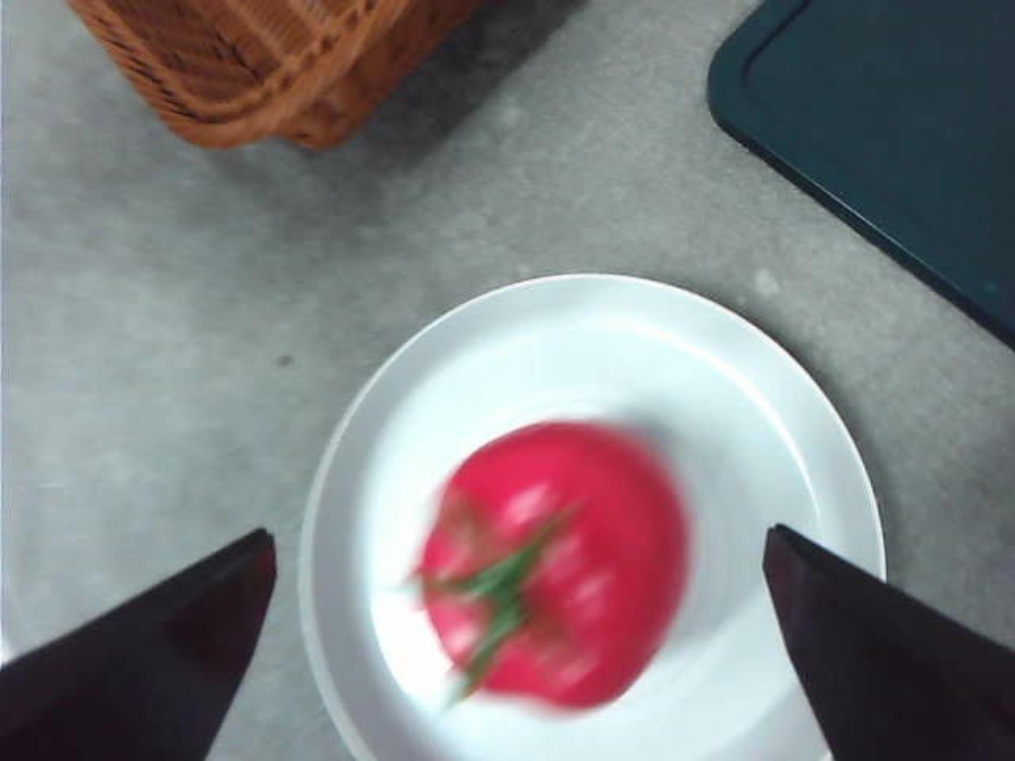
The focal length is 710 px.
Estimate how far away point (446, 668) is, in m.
0.244
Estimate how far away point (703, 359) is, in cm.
24.6
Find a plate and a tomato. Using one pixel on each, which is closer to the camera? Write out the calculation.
Plate: pixel (646, 357), depth ≈ 25.2 cm
Tomato: pixel (555, 562), depth ≈ 18.0 cm
Comparison: 18.0 < 25.2
Answer: tomato
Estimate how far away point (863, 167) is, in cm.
25.2
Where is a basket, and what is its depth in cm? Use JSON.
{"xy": [233, 72], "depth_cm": 31.1}
